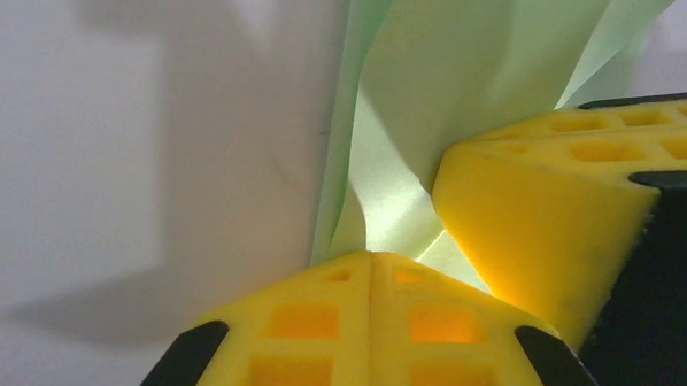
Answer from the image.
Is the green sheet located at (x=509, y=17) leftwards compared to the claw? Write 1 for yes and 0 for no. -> 0
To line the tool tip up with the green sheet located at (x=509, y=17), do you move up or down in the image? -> Up
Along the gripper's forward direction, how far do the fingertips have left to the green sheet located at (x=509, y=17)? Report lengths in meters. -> 0.023 metres
